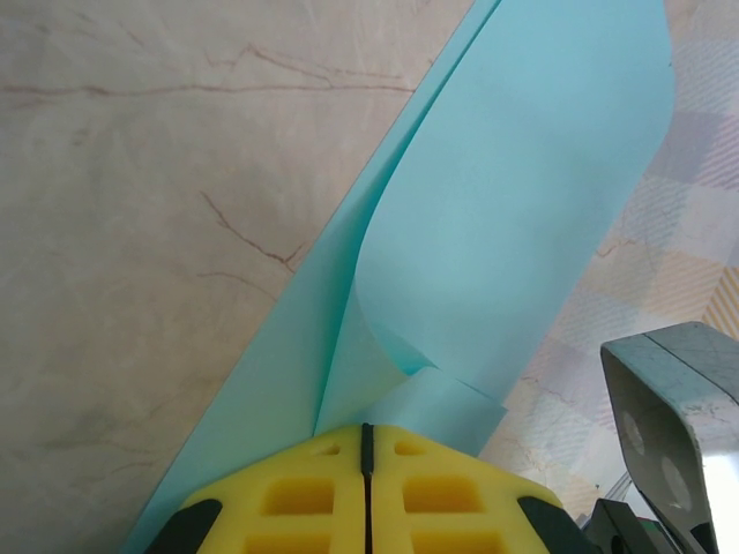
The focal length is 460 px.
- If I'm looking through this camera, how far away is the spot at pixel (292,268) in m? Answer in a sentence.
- The depth of the spot at pixel (292,268) is 0.066 m.
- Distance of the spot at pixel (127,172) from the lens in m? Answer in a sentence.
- In this image, the depth of the spot at pixel (127,172) is roughly 0.046 m.
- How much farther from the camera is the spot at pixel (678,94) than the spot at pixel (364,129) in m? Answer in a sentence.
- How much farther the spot at pixel (678,94) is than the spot at pixel (364,129) from the camera: 0.099 m.
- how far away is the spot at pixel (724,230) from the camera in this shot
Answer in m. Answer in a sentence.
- Measured from the camera, the spot at pixel (724,230) is 0.385 m away.
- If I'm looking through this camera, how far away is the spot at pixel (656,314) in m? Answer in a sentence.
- The distance from the camera to the spot at pixel (656,314) comes out to 0.294 m.
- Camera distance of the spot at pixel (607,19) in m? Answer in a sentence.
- The spot at pixel (607,19) appears at a camera distance of 0.104 m.
